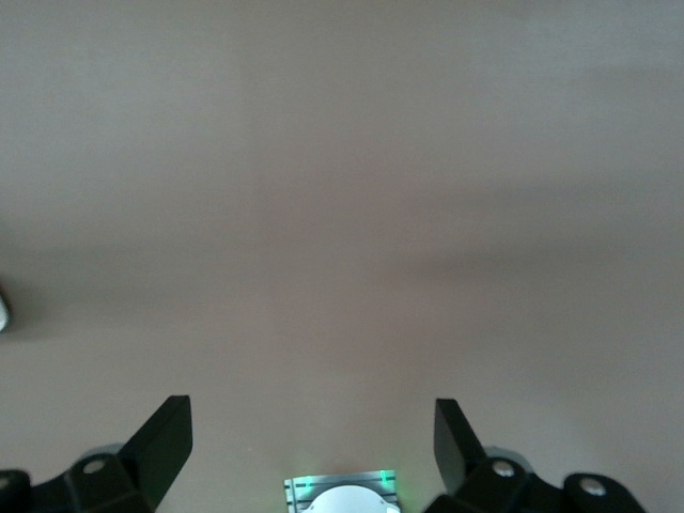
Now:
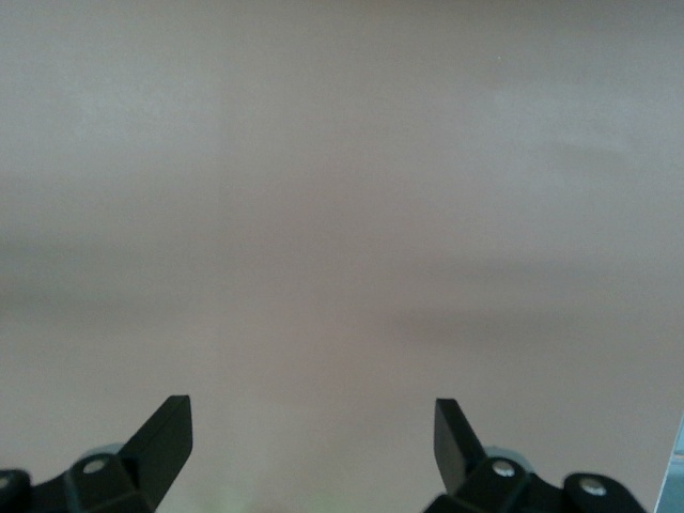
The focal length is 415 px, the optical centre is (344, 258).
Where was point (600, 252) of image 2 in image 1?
[650, 179]
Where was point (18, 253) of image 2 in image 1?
[73, 260]
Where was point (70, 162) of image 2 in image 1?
[103, 165]
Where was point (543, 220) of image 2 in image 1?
[587, 154]
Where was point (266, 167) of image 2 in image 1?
[296, 140]
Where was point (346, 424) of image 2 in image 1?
[405, 380]
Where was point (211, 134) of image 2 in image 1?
[235, 114]
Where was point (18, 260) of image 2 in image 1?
[74, 266]
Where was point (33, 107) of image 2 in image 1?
[59, 114]
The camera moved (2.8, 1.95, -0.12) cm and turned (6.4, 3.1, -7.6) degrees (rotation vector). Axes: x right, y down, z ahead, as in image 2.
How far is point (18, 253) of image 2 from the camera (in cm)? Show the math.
Match in image 1: (73, 260)
Lens distortion: small
Corrected for the turn = (73, 260) rotated by (-6.4, -3.1, 7.6) degrees = (38, 268)
Disparity in x = 38 - 18 = 20 px
Pixels from centre = 38 - 344 = -306 px
Depth = (focal length × move right - pixels from centre × move ahead) / disparity = (415 × 2.8 - (-306) × (-0.12)) / 20 = (1162 - 36.72) / 20 = 1125.28 / 20 = 56.3 cm
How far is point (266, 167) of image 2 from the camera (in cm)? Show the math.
Match in image 1: (296, 140)
Lens distortion: small
Corrected for the turn = (296, 140) rotated by (-6.4, -3.1, 7.6) degrees = (287, 181)
Disparity in x = 287 - 266 = 21 px
Pixels from centre = 287 - 344 = -57 px
Depth = (focal length × move right - pixels from centre × move ahead) / disparity = (415 × 2.8 - (-57) × (-0.12)) / 21 = (1162 - 6.84) / 21 = 1155.16 / 21 = 55.0 cm
